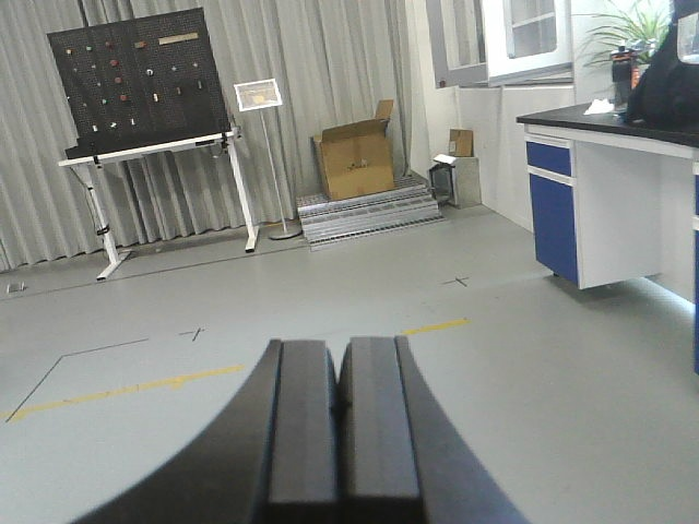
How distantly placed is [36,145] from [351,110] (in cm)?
247.5

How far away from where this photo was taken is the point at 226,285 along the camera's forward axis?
321.4 centimetres

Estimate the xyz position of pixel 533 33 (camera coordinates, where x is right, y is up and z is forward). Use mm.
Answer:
(877, 916, 2432)

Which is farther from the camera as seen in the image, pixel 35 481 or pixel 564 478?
pixel 35 481

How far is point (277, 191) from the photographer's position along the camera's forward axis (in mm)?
4384

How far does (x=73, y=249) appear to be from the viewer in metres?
4.459

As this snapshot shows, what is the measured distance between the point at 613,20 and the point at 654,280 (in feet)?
3.643

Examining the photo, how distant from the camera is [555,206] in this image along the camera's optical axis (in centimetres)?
226.4

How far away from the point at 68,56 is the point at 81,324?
5.633 ft

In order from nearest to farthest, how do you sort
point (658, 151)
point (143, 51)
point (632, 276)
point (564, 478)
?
point (564, 478)
point (658, 151)
point (632, 276)
point (143, 51)

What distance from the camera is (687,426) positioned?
1462mm

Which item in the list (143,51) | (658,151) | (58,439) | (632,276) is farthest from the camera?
(143,51)

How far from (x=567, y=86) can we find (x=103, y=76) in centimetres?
276.7

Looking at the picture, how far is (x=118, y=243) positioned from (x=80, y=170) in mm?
804

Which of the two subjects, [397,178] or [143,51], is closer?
[143,51]

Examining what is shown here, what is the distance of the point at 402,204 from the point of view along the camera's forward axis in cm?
387.9

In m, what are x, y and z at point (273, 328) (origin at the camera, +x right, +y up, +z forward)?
(-0.294, -0.417, 2.503)

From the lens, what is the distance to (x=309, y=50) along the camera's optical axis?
4256 mm

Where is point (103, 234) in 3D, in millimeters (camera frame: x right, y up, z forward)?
(-1706, 30, 3968)

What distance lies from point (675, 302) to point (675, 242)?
233 millimetres

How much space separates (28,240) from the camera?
173.37 inches

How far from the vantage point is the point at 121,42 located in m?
3.449

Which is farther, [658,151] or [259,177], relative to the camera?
[259,177]
